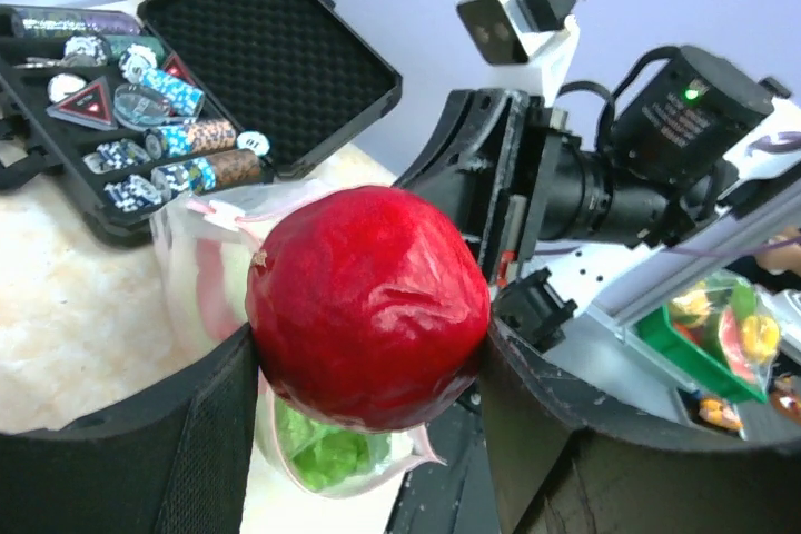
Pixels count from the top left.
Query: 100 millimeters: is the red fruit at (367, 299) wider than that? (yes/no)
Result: no
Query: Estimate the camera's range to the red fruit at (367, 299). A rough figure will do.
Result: approximately 113 millimeters
